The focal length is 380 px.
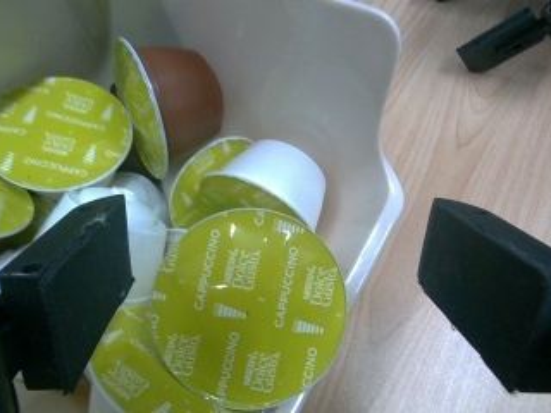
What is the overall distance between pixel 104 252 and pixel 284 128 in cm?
9.4

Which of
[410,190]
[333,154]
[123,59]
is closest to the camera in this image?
[123,59]

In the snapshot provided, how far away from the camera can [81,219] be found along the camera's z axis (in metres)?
0.08

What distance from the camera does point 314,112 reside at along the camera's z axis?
143 mm

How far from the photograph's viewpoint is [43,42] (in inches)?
5.50

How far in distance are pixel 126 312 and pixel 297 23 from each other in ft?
0.34

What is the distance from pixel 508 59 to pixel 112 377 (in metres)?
0.30

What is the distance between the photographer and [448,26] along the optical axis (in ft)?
0.93

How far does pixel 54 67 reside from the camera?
14.9cm

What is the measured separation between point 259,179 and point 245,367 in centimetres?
6.2

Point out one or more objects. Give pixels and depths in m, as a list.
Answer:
- white box (357, 104): 0.132 m
- green-lidded coffee pod (247, 305): 0.100 m

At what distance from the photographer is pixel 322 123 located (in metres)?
0.14

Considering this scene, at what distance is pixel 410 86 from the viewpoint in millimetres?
252

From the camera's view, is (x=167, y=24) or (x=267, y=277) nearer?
(x=267, y=277)

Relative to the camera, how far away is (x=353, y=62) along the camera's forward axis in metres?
0.12

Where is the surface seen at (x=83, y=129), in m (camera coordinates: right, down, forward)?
(-0.075, -0.030, 0.139)

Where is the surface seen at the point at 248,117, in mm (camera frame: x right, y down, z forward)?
(-11, -37, 155)

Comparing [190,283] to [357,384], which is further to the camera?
[357,384]
